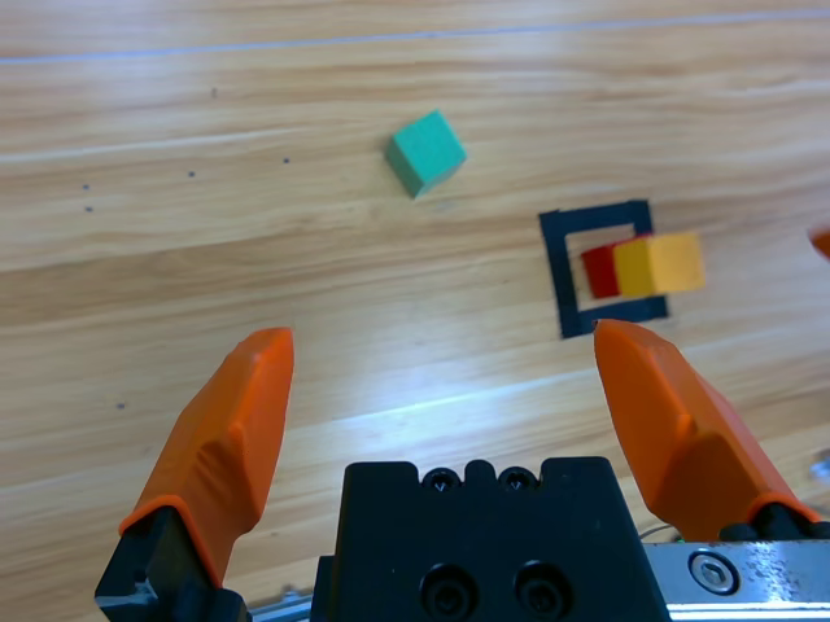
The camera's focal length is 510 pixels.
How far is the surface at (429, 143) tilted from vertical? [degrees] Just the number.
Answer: 89
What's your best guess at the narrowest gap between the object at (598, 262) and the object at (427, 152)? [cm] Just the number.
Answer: 12
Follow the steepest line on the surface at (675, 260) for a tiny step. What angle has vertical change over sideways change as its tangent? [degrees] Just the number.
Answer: 1
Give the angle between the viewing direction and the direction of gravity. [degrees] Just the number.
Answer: 12
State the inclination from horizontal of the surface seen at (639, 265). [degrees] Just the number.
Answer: 87
